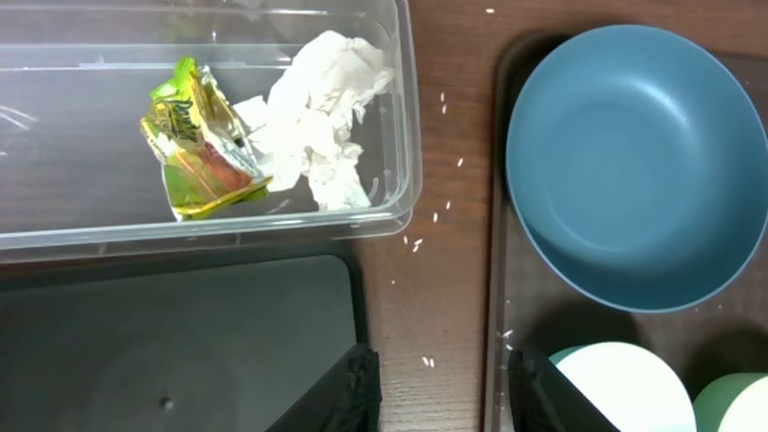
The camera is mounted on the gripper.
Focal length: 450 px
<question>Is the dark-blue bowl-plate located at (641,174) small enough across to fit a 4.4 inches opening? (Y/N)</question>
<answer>N</answer>
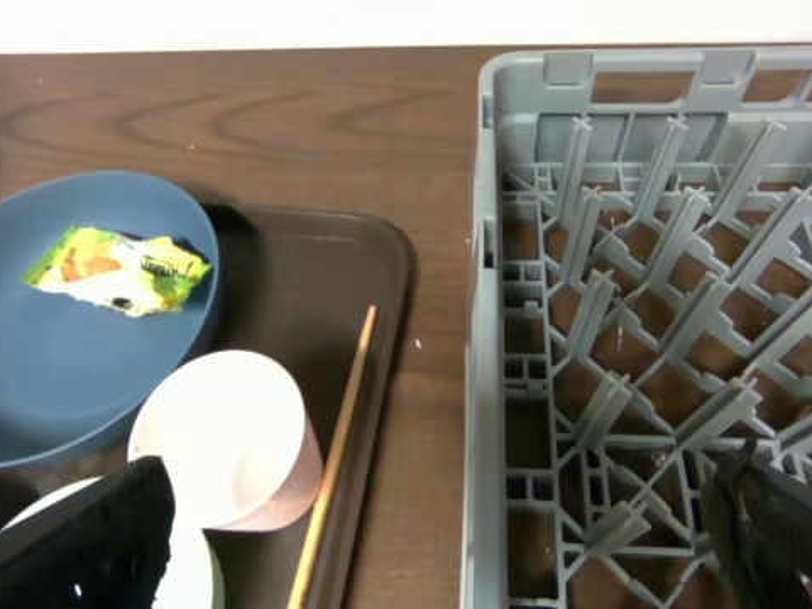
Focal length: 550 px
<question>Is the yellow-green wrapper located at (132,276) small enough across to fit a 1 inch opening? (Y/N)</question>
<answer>N</answer>
